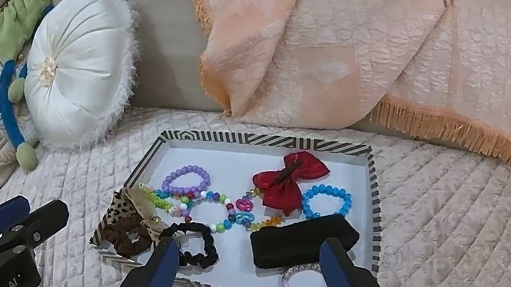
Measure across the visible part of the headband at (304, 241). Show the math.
True size: about 4.6 cm
Endpoints: (301, 221), (309, 264)
Size in the image = sqrt((309 - 301)^2 + (264 - 221)^2) = 44 px
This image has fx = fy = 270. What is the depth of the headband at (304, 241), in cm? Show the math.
Depth = focal length * true size / size in the image = 270 * 4.6 / 44 = 28.2 cm
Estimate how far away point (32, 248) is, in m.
0.101
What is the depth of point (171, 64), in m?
0.521
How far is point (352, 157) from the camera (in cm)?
35.6
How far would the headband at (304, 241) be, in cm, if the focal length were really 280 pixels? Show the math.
Depth = focal length * true size / size in the image = 280 * 4.6 / 44 = 29.3 cm
